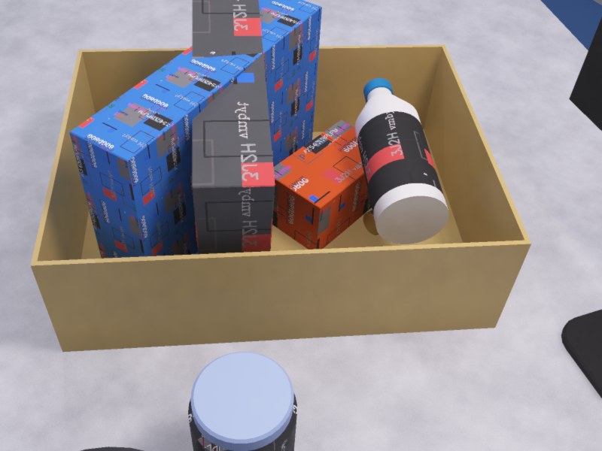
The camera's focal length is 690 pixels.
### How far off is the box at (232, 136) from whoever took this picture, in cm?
About 54.0 cm

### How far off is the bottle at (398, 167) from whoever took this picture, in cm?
About 61.1 cm

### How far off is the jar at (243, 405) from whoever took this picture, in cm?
About 46.6 cm

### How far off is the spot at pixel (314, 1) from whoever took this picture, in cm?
About 106.6 cm

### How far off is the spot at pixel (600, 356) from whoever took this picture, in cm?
About 62.8 cm

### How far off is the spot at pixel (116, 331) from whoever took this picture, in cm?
About 60.3 cm

